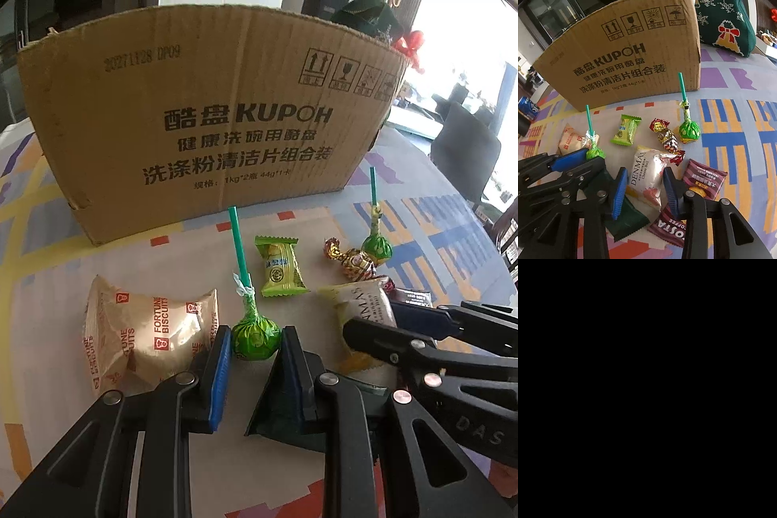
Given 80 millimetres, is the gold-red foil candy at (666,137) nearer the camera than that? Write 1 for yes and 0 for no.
0
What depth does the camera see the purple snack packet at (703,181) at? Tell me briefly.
Somewhere near 103 millimetres.
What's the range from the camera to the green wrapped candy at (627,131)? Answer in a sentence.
That's 154 millimetres.
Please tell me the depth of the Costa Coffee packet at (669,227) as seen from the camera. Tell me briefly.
About 89 millimetres.
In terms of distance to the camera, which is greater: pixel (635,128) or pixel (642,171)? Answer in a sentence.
The farther one is pixel (635,128).
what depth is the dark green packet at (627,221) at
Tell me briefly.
98 millimetres, roughly.
